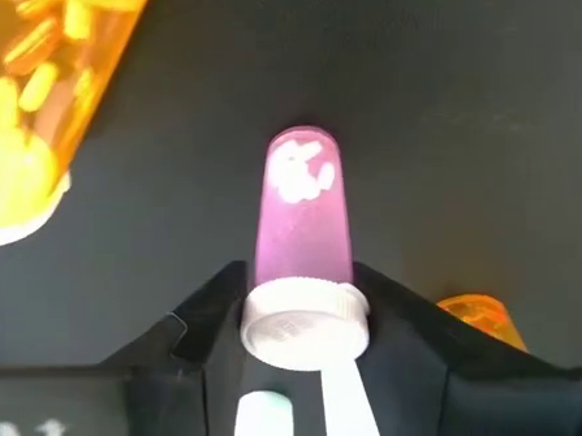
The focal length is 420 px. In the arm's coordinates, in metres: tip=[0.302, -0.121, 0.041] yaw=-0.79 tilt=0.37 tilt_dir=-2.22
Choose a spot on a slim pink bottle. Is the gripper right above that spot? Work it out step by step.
Slim pink bottle: pixel (301, 233)
Spot straight below the gripper: (297, 278)
Error right in the picture ≈ -0.001 m
Error up in the picture ≈ 0.019 m
Picture right, in the arm's axes = (cos(yaw), sin(yaw)) = (cos(-0.79), sin(-0.79)) = (0.704, -0.710)
Picture up, in the arm's axes = (-sin(yaw), cos(yaw)) = (0.710, 0.704)
Move = error right · picture right + error up · picture up = -0.001 · (0.704, -0.710) + 0.019 · (0.710, 0.704) = (0.013, 0.014) m
New position = tip + move = (0.302, -0.121) + (0.013, 0.014) = (0.315, -0.107) m
Length of the move = √(0.013² + 0.014²) = 0.019 m
Lined up (within 0.02 m)? 0.019 < 0.02, so yes
